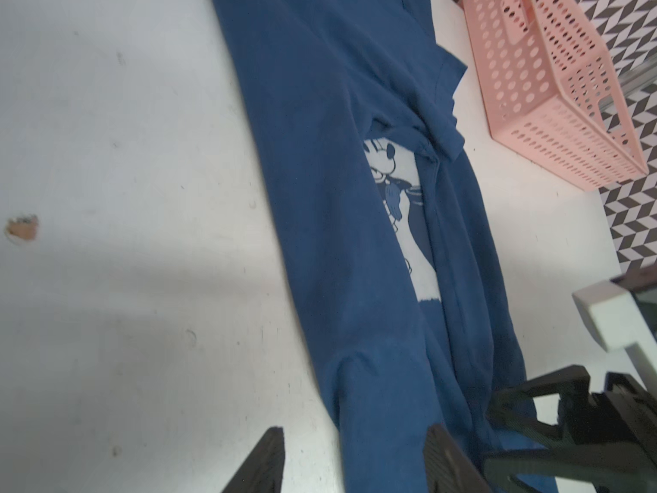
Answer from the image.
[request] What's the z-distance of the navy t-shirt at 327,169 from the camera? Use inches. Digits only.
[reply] 7.9
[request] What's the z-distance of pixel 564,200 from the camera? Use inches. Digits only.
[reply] 19.1
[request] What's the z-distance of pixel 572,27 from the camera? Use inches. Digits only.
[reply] 19.6
